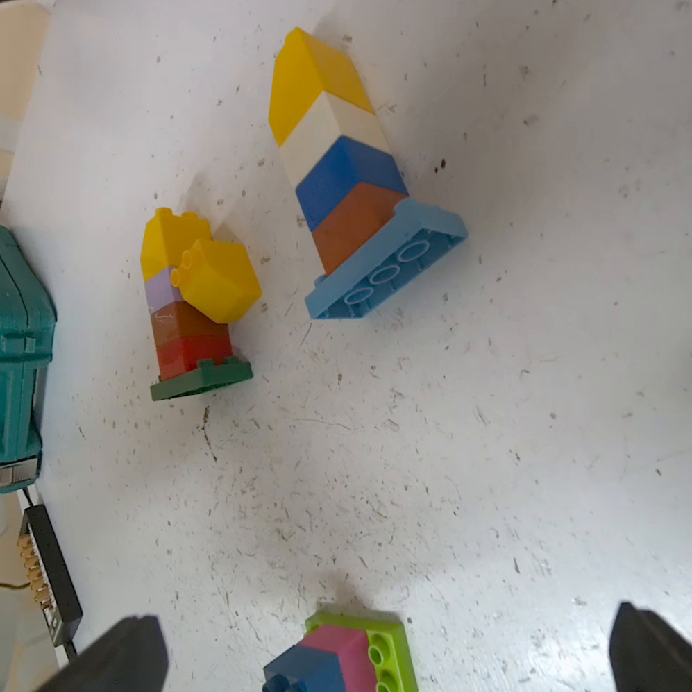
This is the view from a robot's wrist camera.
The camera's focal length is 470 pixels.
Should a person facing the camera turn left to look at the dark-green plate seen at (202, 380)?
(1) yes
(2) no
2
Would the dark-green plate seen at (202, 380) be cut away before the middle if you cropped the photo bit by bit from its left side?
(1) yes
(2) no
1
